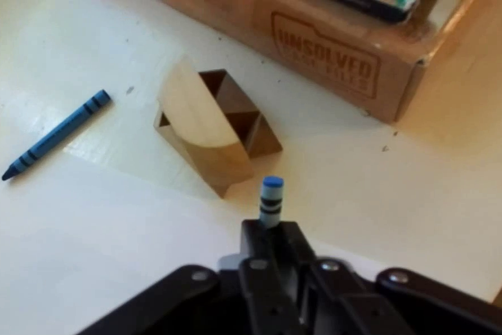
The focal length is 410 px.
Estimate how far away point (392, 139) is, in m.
0.207
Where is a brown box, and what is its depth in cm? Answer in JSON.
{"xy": [364, 55], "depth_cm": 17.5}
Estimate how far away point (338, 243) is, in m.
0.201
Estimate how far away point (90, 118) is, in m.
0.261
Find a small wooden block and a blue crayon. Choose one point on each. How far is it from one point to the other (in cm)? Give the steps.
Small wooden block: pixel (211, 123), depth ≈ 18.8 cm
Blue crayon: pixel (98, 100), depth ≈ 25.4 cm
Difference across the image ≈ 7.2 cm
Depth difference = 25.4 - 18.8 = 6.6 cm
Straight-line distance = sqrt(difference across the image^2 + depth difference^2) = sqrt(7.2^2 + 6.6^2) = 9.8 cm
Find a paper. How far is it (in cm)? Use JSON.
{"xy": [61, 240], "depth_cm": 24.4}
